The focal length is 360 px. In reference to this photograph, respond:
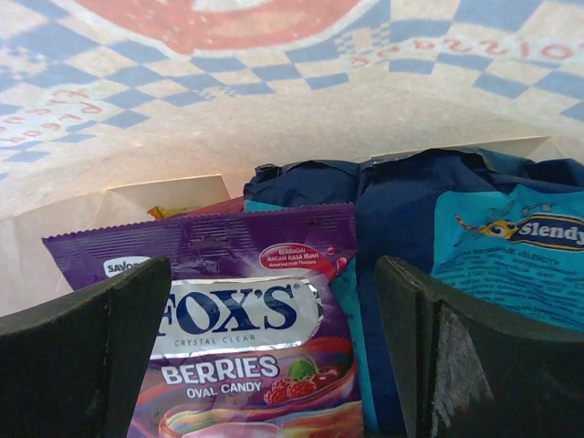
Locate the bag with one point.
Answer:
(275, 109)

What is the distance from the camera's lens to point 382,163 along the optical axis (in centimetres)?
17.1

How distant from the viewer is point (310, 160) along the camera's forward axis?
7.23 inches

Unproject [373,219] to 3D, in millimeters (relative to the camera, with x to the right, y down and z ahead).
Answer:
(37, -1, 165)

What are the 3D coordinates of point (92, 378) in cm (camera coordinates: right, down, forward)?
(-4.9, 3.8, 8.7)

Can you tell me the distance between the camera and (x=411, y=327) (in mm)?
109

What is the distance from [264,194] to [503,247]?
0.113m

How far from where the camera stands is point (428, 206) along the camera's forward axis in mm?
158

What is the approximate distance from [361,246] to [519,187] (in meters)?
0.070

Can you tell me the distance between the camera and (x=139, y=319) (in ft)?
0.378

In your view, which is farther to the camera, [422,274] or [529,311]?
[529,311]

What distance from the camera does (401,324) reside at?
0.120m

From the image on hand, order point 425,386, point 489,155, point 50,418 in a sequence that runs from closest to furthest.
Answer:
point 50,418 → point 425,386 → point 489,155

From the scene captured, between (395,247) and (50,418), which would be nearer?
(50,418)

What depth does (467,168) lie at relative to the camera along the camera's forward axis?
0.152 meters

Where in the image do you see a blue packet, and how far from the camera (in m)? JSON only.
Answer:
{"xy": [474, 265], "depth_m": 0.165}

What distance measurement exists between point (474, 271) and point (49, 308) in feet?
0.537

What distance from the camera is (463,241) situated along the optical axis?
15.9cm

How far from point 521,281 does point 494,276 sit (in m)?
0.011
